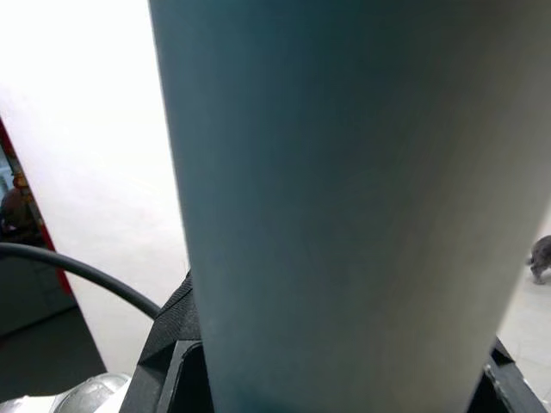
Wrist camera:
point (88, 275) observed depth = 148 millimetres
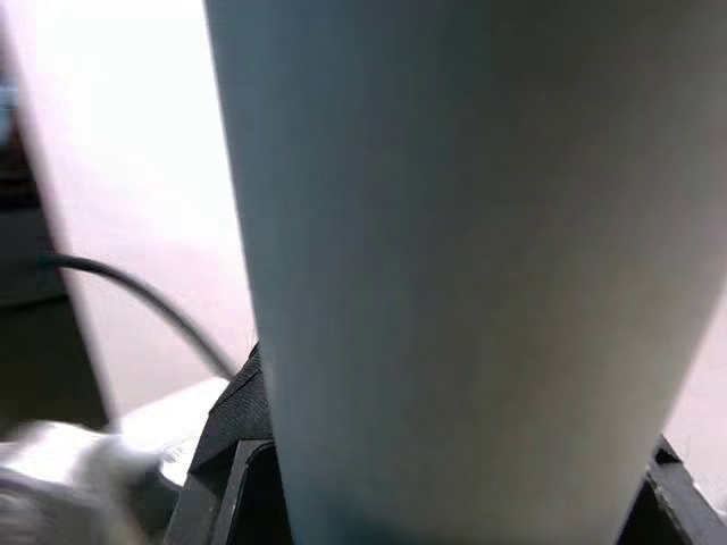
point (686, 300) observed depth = 47 millimetres
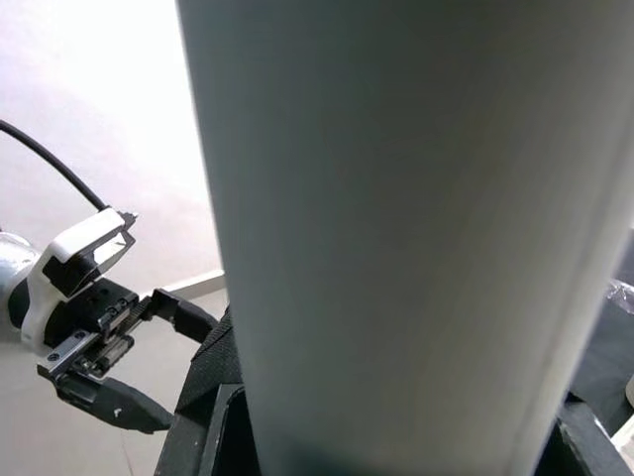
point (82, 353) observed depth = 239 millimetres
